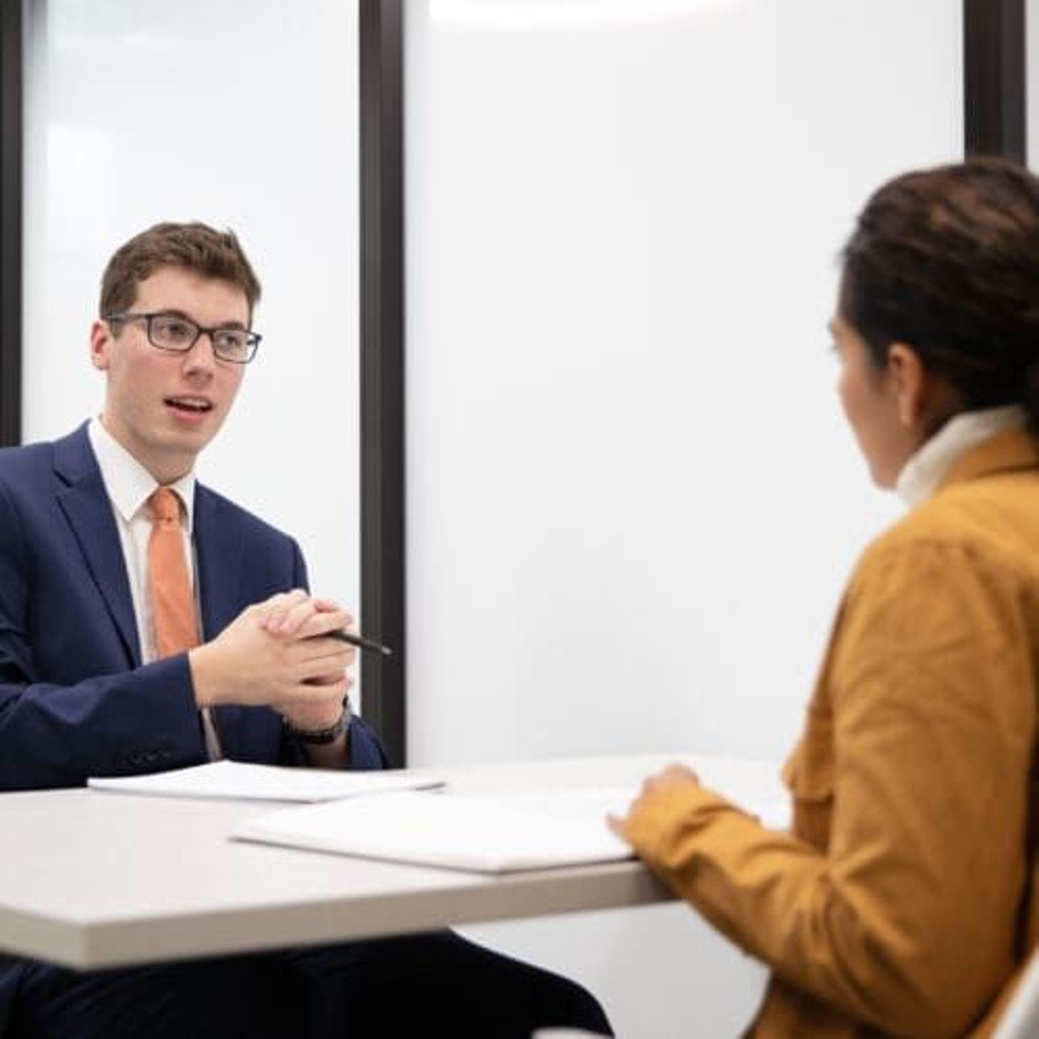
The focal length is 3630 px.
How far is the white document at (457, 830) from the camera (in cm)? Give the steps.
Edges: (232, 838), (617, 838)
True span ≈ 25.1 cm
Span in the image = 617 − 232 = 385 px
Depth = focal length × true span / span in the image = 3630 × 25.1 / 385 = 236.7 cm
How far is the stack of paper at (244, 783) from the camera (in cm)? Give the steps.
Edges: (87, 785), (445, 781)
True span ≈ 26.1 cm
Span in the image = √((445 − 87)² + (785 − 781)²) = 358 px
Depth = focal length × true span / span in the image = 3630 × 26.1 / 358 = 264.6 cm
